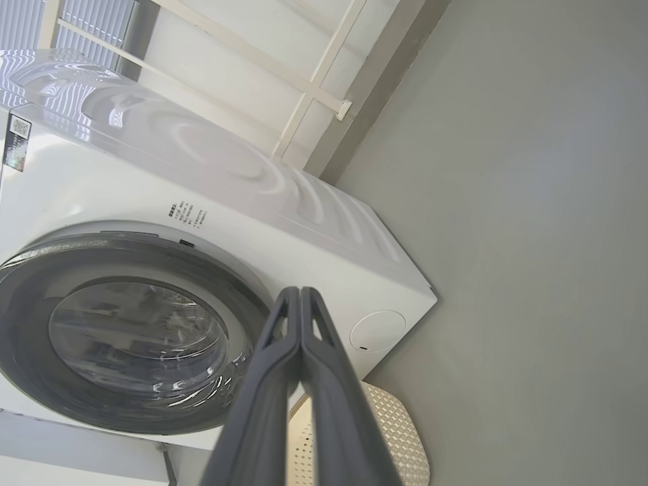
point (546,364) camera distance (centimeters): 43.2
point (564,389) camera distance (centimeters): 40.5
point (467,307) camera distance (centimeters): 56.1
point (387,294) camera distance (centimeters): 55.6
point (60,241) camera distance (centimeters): 36.6
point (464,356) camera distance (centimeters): 53.4
